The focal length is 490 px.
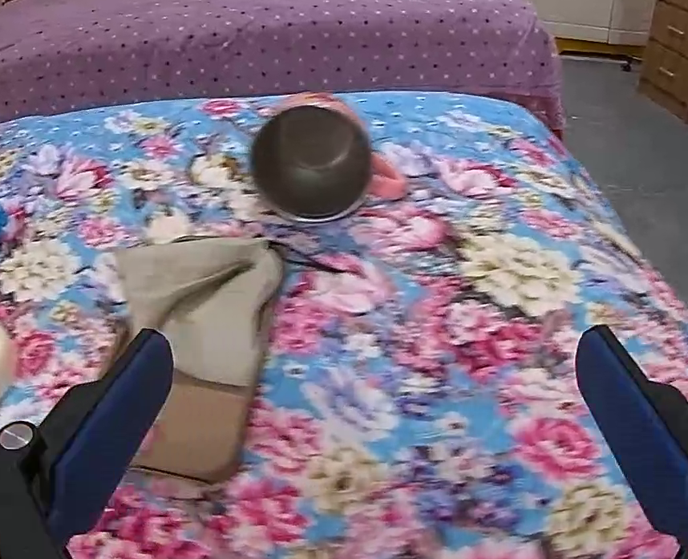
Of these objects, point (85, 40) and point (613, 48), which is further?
point (613, 48)

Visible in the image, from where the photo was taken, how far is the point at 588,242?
282 mm

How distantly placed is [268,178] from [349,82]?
706 millimetres

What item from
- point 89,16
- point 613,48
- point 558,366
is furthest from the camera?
point 613,48

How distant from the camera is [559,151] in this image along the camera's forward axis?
40.5 centimetres

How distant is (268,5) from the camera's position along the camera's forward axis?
0.90 metres

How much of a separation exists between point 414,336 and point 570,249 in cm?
11.3

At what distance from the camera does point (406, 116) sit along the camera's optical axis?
1.313 ft

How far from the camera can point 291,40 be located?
34.27 inches

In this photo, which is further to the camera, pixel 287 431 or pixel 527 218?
pixel 527 218

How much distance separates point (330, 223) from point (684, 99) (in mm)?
2082

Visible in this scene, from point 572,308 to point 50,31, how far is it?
1.14 meters

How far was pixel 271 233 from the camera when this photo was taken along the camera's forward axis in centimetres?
30.0

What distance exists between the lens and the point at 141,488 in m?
0.18

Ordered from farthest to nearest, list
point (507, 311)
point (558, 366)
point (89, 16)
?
point (89, 16)
point (507, 311)
point (558, 366)

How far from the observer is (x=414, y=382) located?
0.23 m

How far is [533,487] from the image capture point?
0.18 m

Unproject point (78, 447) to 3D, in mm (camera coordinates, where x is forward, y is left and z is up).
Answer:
(72, 45, -30)

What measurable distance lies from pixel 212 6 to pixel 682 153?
5.324 ft

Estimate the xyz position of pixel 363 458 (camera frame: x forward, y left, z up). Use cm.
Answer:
(19.5, -0.7, -7.4)

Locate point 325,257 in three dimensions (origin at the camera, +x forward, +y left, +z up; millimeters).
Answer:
(286, 10, 12)

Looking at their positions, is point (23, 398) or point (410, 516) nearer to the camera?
point (410, 516)

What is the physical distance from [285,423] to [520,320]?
0.420 feet
